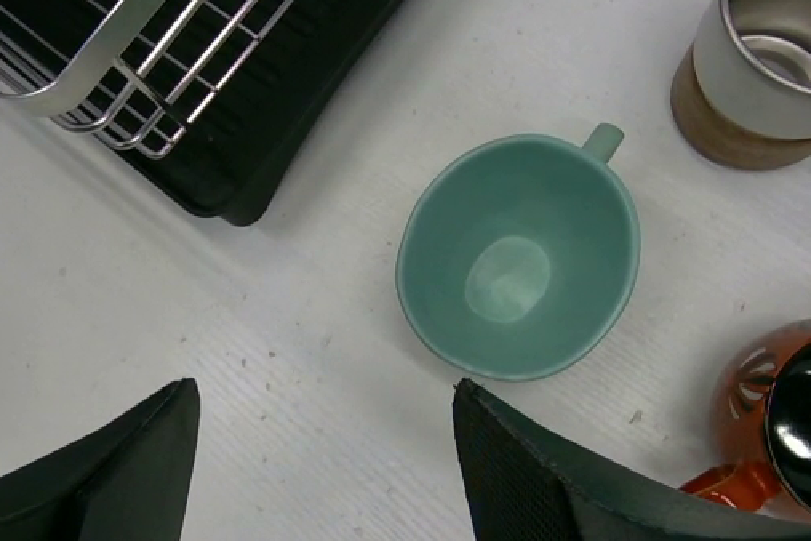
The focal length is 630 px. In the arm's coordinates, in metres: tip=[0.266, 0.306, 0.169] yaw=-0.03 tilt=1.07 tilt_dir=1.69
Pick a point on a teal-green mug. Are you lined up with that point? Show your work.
Teal-green mug: at (523, 240)
Where the gripper would land if lowered vertically: (410, 401)
Offset right in the picture ≈ 0.054 m
Offset up in the picture ≈ 0.073 m
Picture right, in the arm's axes = (cos(yaw), sin(yaw)) = (cos(-0.03), sin(-0.03)) = (1.000, -0.030)
Picture up, in the arm's axes = (-sin(yaw), cos(yaw)) = (0.030, 1.000)
Move = offset right × picture right + offset up × picture up = 0.054 × (1.000, -0.030) + 0.073 × (0.030, 1.000) = (0.056, 0.071) m
New position = tip + move = (0.266, 0.306) + (0.056, 0.071) = (0.322, 0.377) m
Distance to move = √(0.056² + 0.071²) = 0.090 m
Lined up (within 0.02 m)? 0.090 ≥ 0.02, so no
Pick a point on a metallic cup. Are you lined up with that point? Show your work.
Metallic cup: at (751, 82)
Where the gripper would land if lowered vertically: (410, 401)
Offset right in the picture ≈ 0.128 m
Offset up in the picture ≈ 0.106 m
Picture right, in the arm's axes = (cos(yaw), sin(yaw)) = (cos(-0.03), sin(-0.03)) = (1.000, -0.030)
Picture up, in the arm's axes = (-sin(yaw), cos(yaw)) = (0.030, 1.000)
Move = offset right × picture right + offset up × picture up = 0.128 × (1.000, -0.030) + 0.106 × (0.030, 1.000) = (0.131, 0.102) m
New position = tip + move = (0.266, 0.306) + (0.131, 0.102) = (0.397, 0.408) m
Distance to move = √(0.131² + 0.102²) = 0.166 m
Lined up (within 0.02 m)? 0.166 ≥ 0.02, so no
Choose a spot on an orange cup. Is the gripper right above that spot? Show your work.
Orange cup: at (771, 389)
Where the gripper would land if lowered vertically: (410, 401)
Offset right in the picture ≈ 0.130 m
Offset up in the picture ≈ 0.002 m
Picture right, in the arm's axes = (cos(yaw), sin(yaw)) = (cos(-0.03), sin(-0.03)) = (1.000, -0.030)
Picture up, in the arm's axes = (-sin(yaw), cos(yaw)) = (0.030, 1.000)
Move = offset right × picture right + offset up × picture up = 0.130 × (1.000, -0.030) + 0.002 × (0.030, 1.000) = (0.130, -0.002) m
New position = tip + move = (0.266, 0.306) + (0.130, -0.002) = (0.396, 0.304) m
Distance to move = √(0.130² + (-0.002)²) = 0.130 m
Lined up (within 0.02 m)? 0.130 ≥ 0.02, so no
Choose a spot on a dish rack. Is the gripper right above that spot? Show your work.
Dish rack: at (227, 88)
Where the gripper would land if lowered vertically: (410, 401)
Offset right in the picture ≈ -0.072 m
Offset up in the picture ≈ 0.138 m
Picture right, in the arm's axes = (cos(yaw), sin(yaw)) = (cos(-0.03), sin(-0.03)) = (1.000, -0.030)
Picture up, in the arm's axes = (-sin(yaw), cos(yaw)) = (0.030, 1.000)
Move = offset right × picture right + offset up × picture up = -0.072 × (1.000, -0.030) + 0.138 × (0.030, 1.000) = (-0.068, 0.140) m
New position = tip + move = (0.266, 0.306) + (-0.068, 0.140) = (0.198, 0.446) m
Distance to move = √((-0.068)² + 0.140²) = 0.156 m
Lined up (within 0.02 m)? 0.156 ≥ 0.02, so no
